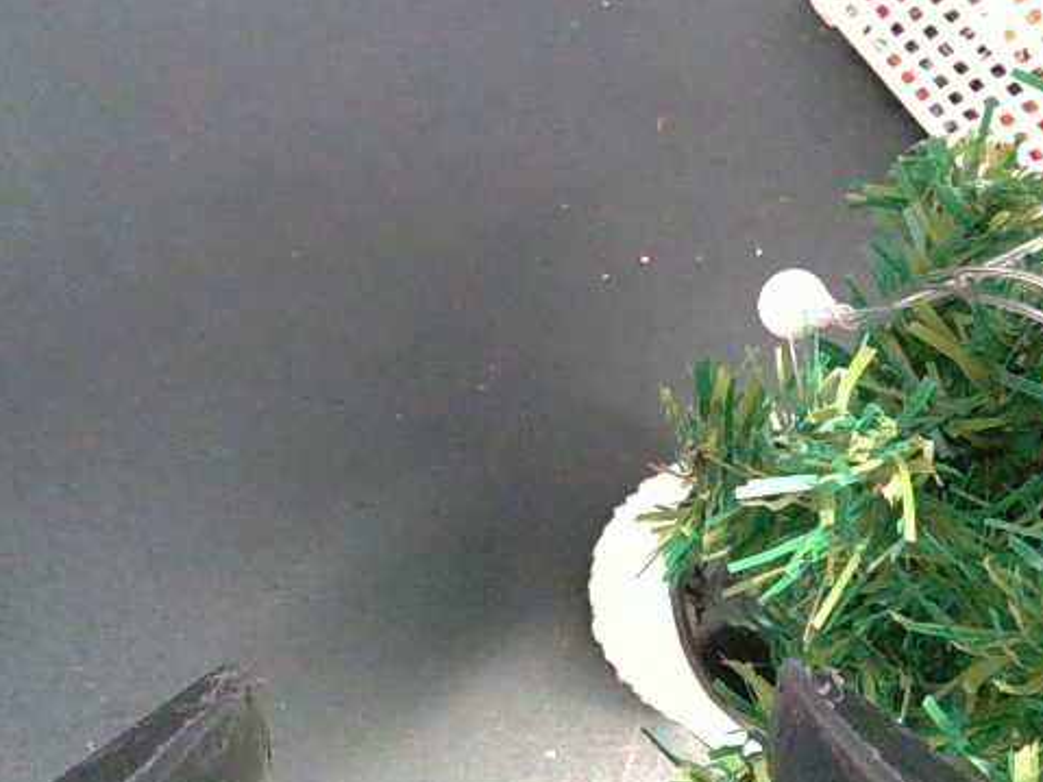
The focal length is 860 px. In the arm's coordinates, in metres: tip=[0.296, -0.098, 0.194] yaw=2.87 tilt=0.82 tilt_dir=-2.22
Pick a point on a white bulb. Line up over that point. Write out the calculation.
White bulb: pixel (795, 306)
Spot straight below the gripper: (308, 696)
Gap right in the picture ≈ 0.084 m
Gap up in the picture ≈ 0.086 m
Picture right, in the arm's axes = (cos(yaw), sin(yaw)) = (cos(2.87), sin(2.87)) = (-0.963, 0.268)
Picture up, in the arm's axes = (-sin(yaw), cos(yaw)) = (-0.268, -0.963)
Move = gap right × picture right + gap up × picture up = 0.084 × (-0.963, 0.268) + 0.086 × (-0.268, -0.963) = (-0.104, -0.060) m
Goal = tip + move = (0.296, -0.098) + (-0.104, -0.060) = (0.192, -0.158) m
Length of the move = √((-0.104)² + (-0.060)²) = 0.120 m
Lined up to begin with (within 0.02 m)? 0.120 ≥ 0.02, so no
